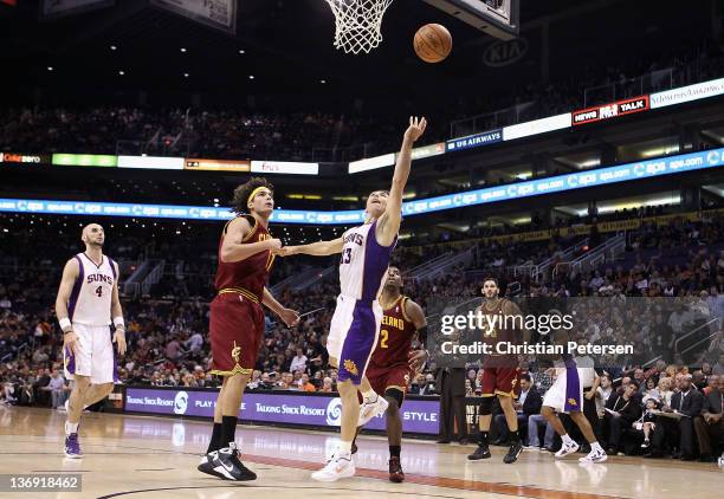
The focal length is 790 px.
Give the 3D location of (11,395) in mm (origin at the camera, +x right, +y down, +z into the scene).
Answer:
(-10502, 4374, 23516)

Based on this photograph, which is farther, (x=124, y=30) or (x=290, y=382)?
(x=124, y=30)

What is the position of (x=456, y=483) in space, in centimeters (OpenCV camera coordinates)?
(78, 194, 653)

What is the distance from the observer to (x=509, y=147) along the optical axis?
3177 centimetres

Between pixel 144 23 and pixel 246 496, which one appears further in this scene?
pixel 144 23

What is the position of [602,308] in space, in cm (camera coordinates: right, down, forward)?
(589, 143, 1920)

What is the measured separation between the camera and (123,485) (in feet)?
17.1

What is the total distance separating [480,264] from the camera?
3009 cm

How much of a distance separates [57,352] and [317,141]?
1632cm

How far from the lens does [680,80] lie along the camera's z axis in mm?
26266

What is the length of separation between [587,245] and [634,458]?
661 inches

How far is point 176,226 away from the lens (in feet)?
134

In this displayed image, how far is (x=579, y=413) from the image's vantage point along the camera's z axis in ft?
35.2

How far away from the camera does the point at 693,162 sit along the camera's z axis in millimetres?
26203

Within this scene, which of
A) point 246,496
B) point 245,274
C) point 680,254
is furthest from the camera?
point 680,254

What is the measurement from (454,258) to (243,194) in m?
25.8

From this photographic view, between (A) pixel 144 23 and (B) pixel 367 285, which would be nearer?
(B) pixel 367 285

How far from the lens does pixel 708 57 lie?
26.8m

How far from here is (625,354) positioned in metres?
17.4

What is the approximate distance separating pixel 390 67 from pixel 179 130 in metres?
10.7

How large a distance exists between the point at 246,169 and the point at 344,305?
30317 mm

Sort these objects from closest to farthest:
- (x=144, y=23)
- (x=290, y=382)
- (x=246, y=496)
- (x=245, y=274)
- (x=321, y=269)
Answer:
(x=246, y=496), (x=245, y=274), (x=290, y=382), (x=144, y=23), (x=321, y=269)

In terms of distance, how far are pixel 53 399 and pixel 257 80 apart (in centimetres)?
2219
